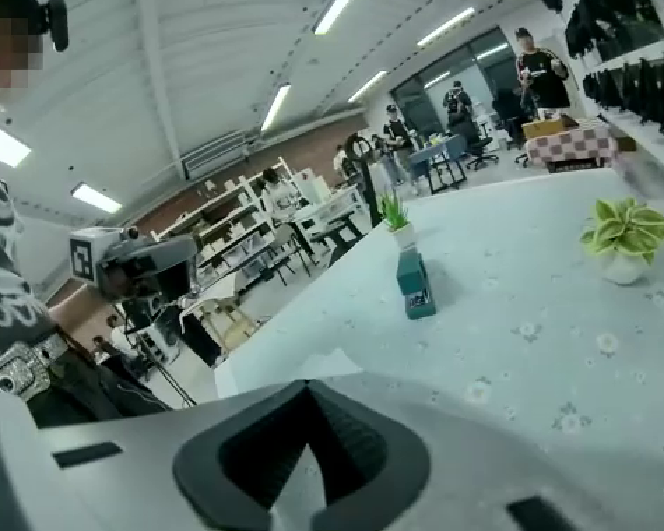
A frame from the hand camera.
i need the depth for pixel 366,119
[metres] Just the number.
5.30

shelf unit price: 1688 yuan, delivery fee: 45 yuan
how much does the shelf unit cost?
the shelf unit costs 1688 yuan.

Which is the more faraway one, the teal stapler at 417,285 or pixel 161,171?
pixel 161,171

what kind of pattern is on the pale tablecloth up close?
small scattered flowers

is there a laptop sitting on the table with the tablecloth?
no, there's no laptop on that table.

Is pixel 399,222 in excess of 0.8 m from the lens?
No

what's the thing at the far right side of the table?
it's a small green leafy plant in a white pot.

